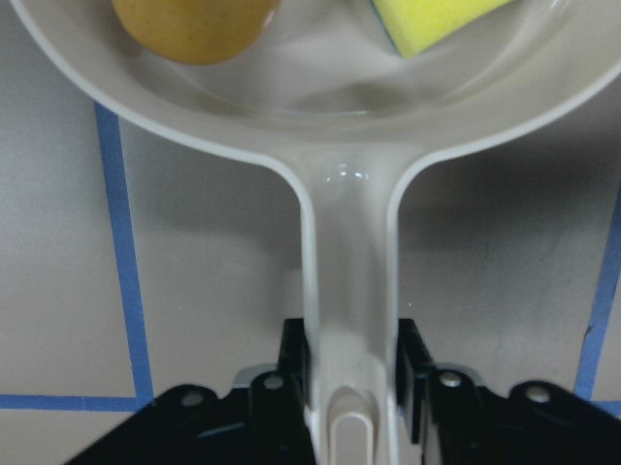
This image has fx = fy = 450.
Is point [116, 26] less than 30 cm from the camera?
yes

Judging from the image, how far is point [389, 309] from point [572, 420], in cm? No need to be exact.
approximately 7 cm

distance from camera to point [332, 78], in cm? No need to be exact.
approximately 19 cm

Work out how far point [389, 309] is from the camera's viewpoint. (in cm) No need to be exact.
approximately 16 cm

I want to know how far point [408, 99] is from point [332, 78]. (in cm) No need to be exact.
approximately 3 cm

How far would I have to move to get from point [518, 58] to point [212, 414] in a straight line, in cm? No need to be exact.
approximately 17 cm

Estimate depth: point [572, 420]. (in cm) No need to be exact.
approximately 9 cm

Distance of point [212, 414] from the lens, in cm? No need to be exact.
approximately 10 cm

